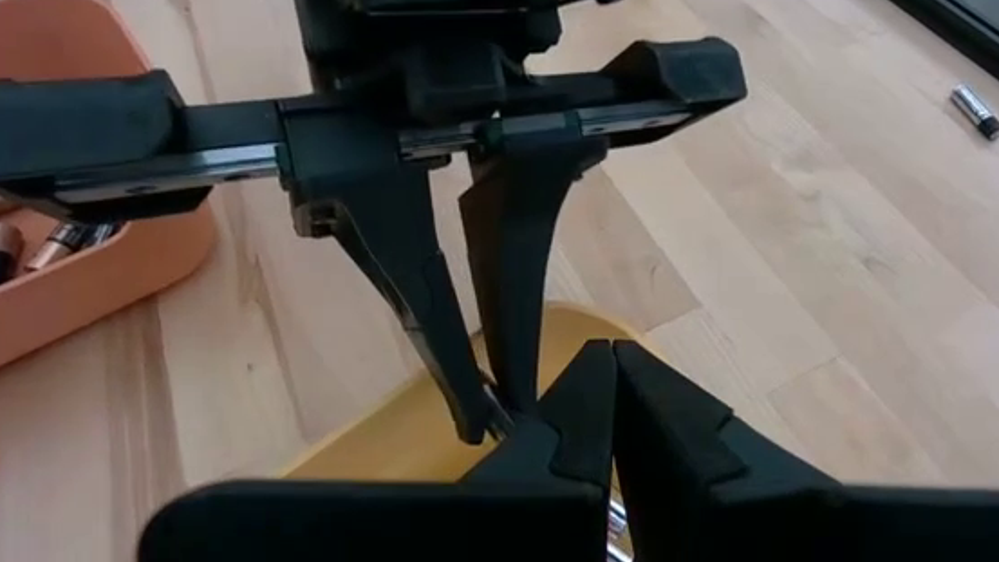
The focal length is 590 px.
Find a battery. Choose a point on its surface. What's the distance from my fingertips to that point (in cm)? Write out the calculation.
Where the fingertips would meet: at (617, 356), depth ≈ 10.9 cm
Battery: at (974, 109), depth ≈ 37.8 cm
Forward = object depth − fingertip depth = 37.8 − 10.9 = 26.9 cm
Right of the fingertips ≈ 26.0 cm
Down from the fingertips ≈ -11.5 cm
Distance = √(forward² + right² + down²) = √(26.9² + 26.0² + (-11.5)²) = 39.1 cm
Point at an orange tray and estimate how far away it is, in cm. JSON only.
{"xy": [51, 35], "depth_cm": 26.8}
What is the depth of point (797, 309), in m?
0.29
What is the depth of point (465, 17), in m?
0.13
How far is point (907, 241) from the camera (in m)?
0.32
